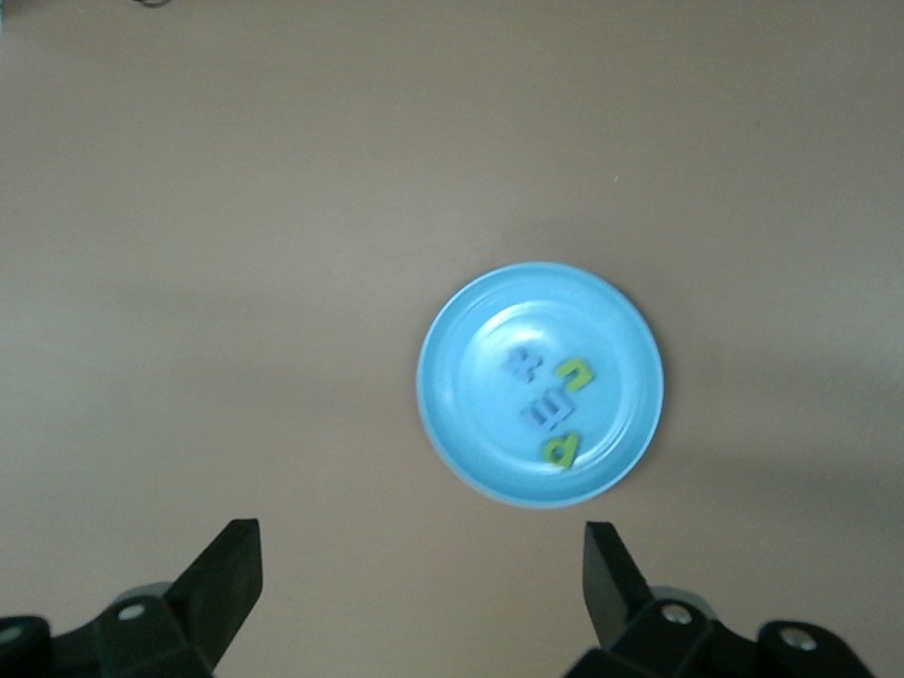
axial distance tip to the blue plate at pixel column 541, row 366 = 30.2 centimeters.
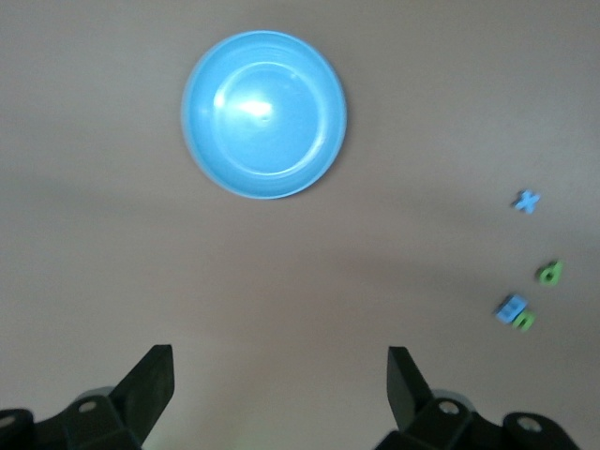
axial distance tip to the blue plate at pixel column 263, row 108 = 31.4 centimeters.
